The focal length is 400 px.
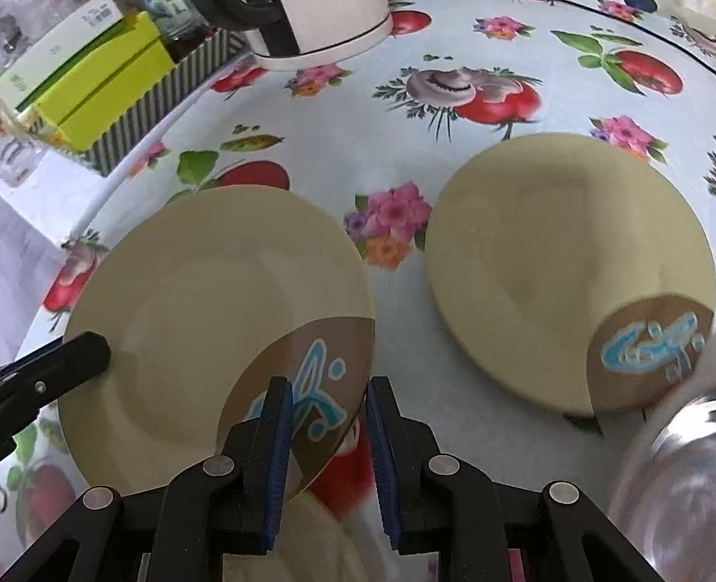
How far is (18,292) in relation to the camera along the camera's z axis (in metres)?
0.780

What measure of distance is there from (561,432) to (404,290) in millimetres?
98

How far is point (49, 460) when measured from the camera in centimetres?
18.8

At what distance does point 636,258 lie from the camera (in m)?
0.158

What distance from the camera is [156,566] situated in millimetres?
48

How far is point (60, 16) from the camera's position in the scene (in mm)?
380

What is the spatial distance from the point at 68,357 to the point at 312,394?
10.4cm

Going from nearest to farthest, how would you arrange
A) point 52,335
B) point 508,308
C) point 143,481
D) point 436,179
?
point 143,481 < point 508,308 < point 436,179 < point 52,335

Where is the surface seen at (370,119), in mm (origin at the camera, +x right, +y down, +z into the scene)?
(10, -117, 256)

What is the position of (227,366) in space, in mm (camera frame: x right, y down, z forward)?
(-50, 29, 145)

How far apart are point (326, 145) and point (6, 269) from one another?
100.9 centimetres

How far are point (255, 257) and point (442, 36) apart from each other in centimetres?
28.3

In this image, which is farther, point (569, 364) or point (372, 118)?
point (372, 118)

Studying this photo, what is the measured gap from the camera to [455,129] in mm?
234

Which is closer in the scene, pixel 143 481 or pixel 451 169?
pixel 143 481

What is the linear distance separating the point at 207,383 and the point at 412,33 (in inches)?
13.39

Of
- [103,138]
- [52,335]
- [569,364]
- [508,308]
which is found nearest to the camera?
[569,364]

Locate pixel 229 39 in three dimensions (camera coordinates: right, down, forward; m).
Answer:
(-0.137, -0.280, 0.362)

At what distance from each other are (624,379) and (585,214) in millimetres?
86

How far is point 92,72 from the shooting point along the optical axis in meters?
0.280

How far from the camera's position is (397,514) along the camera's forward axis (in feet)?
0.235

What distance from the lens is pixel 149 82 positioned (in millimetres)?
339
